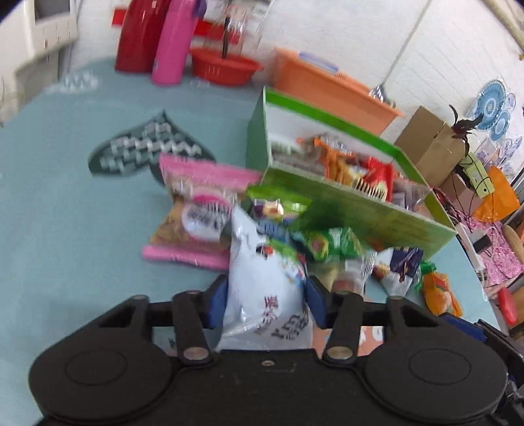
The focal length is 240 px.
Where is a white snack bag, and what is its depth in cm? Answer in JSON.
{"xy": [266, 315], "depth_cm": 12.6}
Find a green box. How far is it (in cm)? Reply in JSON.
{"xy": [281, 119], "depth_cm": 34.8}
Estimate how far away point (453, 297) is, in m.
0.25
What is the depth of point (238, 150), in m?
0.30
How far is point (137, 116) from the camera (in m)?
0.28
